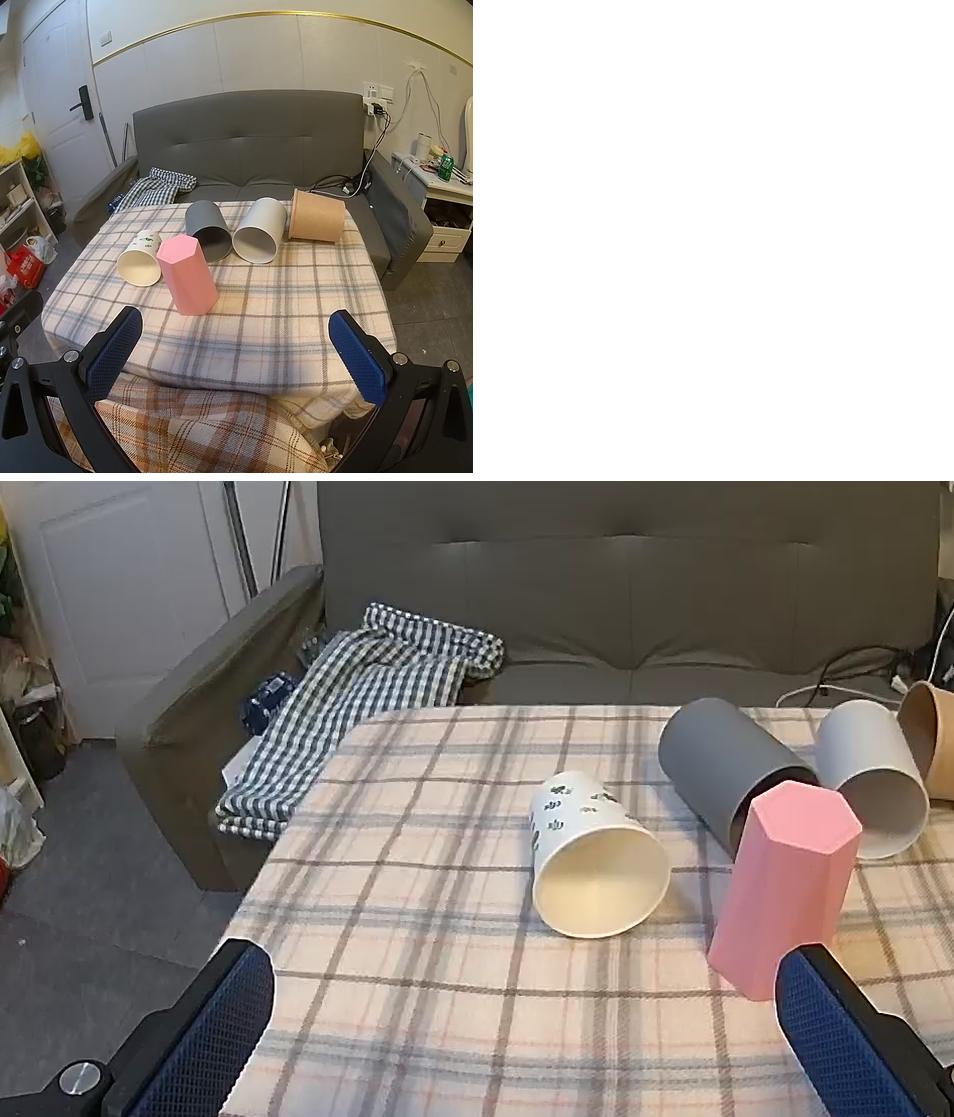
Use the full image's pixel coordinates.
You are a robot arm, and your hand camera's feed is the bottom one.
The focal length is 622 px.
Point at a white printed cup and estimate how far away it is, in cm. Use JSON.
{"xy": [594, 855], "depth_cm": 32.2}
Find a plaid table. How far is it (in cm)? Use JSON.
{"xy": [465, 1020], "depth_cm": 28.9}
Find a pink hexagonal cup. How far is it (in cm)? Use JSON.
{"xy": [786, 890], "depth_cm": 24.8}
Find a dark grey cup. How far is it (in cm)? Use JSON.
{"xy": [723, 771], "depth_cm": 35.3}
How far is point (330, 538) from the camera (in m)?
1.09
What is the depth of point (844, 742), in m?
0.36
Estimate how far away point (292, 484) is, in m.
1.15
